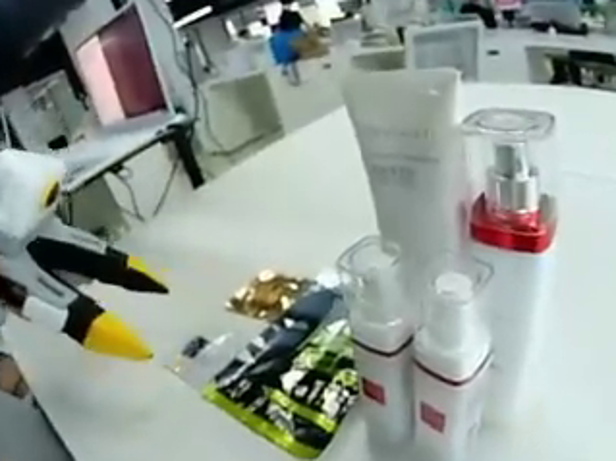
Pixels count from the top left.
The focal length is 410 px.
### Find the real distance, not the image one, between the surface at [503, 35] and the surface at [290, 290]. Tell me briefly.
~2.64 m

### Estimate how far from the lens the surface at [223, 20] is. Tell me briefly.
4.73 m.

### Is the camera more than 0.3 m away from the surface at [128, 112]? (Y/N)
Y

